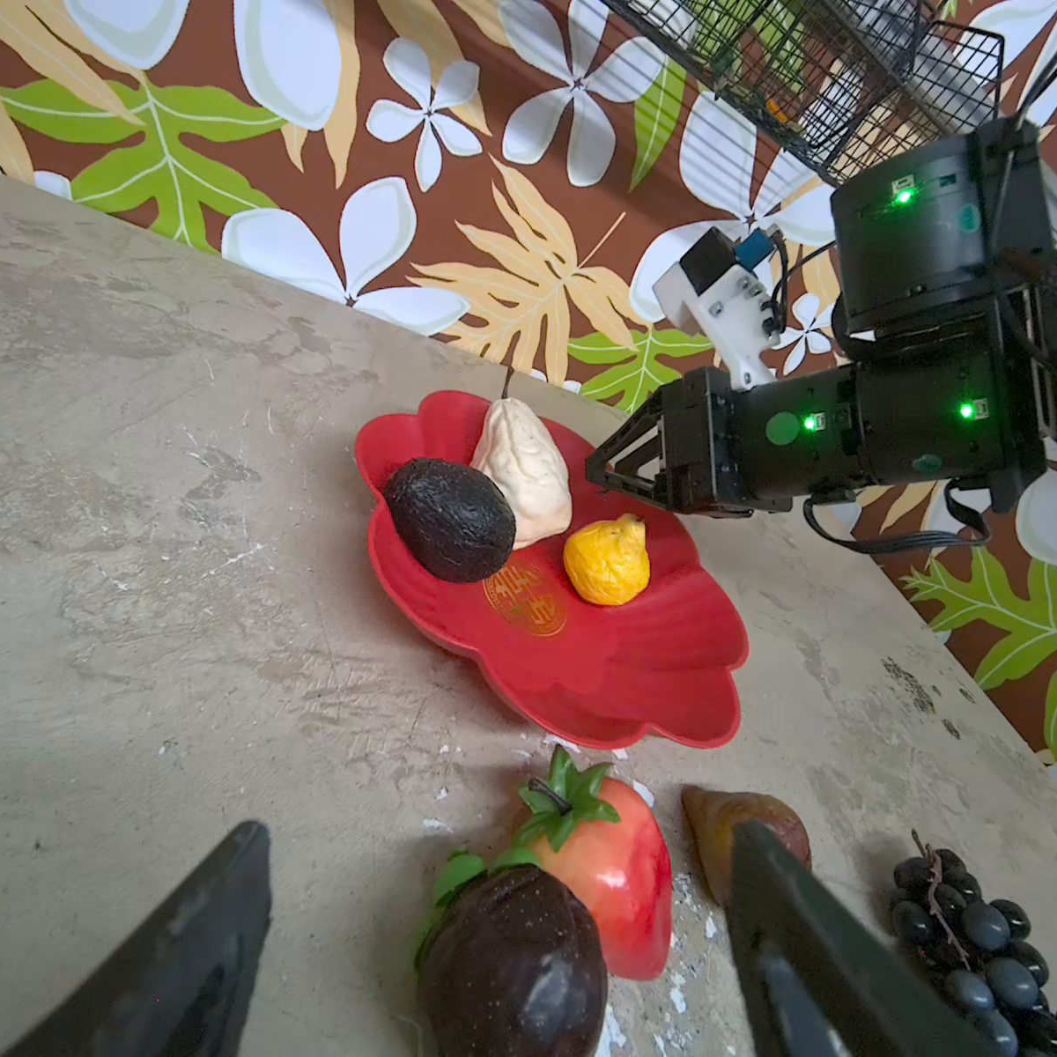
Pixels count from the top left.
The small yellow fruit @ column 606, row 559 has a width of 5.4 centimeters.
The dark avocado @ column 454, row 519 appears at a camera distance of 31.1 centimeters.
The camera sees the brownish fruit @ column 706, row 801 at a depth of 30.1 centimeters.
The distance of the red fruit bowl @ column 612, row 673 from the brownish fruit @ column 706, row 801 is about 8.4 centimeters.
